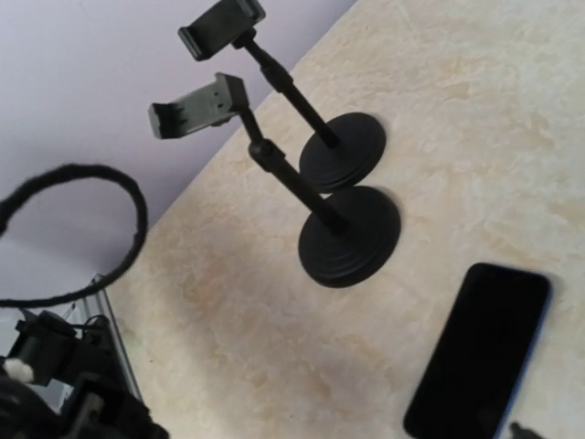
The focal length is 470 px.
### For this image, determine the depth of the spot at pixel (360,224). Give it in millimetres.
~449 millimetres

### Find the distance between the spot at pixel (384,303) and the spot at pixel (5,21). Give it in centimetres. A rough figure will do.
~61 centimetres

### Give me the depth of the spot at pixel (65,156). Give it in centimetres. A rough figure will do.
~67 centimetres

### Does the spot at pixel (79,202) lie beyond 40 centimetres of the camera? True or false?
true

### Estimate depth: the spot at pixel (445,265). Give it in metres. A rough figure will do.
~0.39 metres

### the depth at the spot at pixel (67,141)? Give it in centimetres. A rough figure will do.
~67 centimetres

